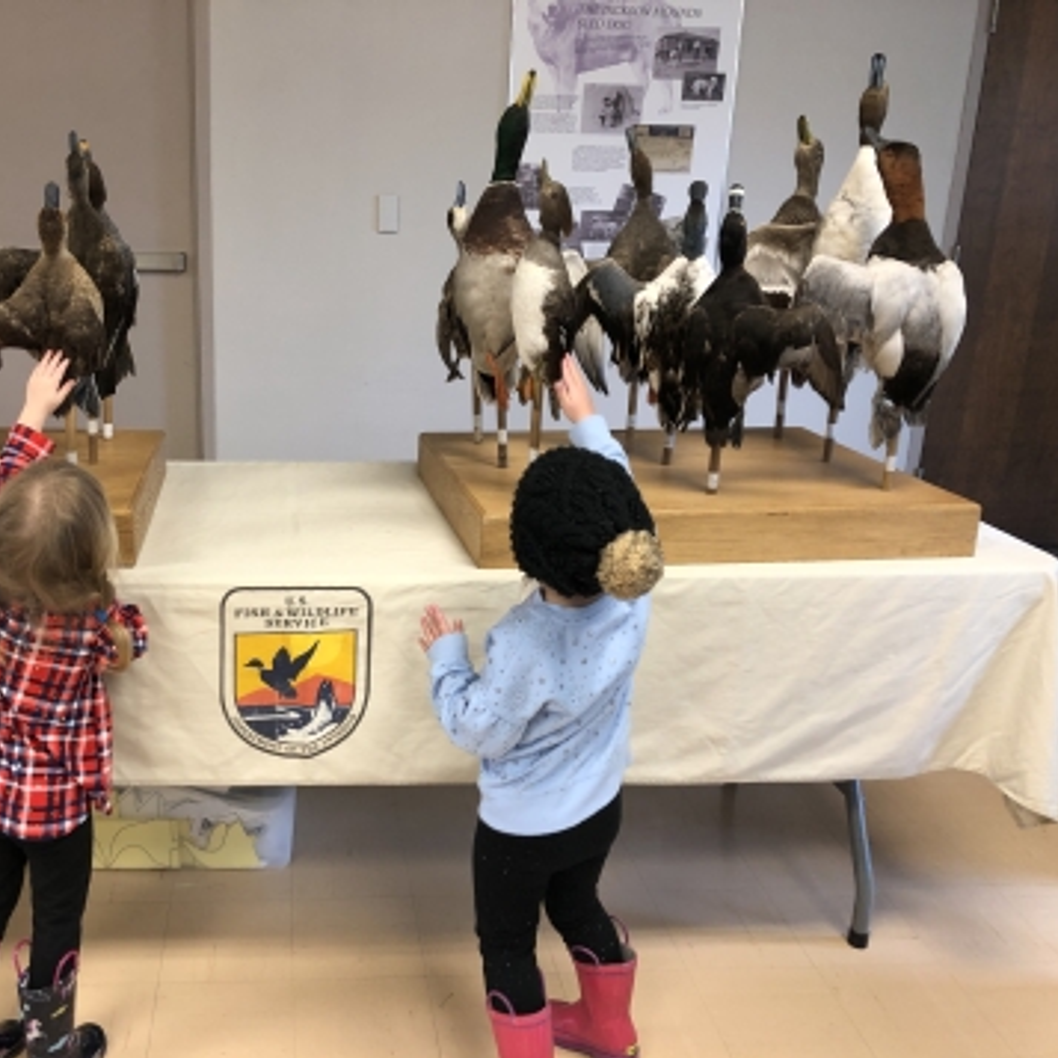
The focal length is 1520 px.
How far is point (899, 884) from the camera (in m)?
3.03
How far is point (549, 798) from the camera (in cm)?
226.0
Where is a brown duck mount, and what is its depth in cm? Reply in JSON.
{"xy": [45, 309], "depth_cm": 241.7}
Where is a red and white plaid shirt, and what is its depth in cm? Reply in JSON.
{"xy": [40, 697], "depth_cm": 224.8}
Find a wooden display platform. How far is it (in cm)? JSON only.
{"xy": [733, 517], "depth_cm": 251.2}
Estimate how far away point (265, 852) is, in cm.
301.0
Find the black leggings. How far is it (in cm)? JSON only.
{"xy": [540, 884], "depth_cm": 233.6}
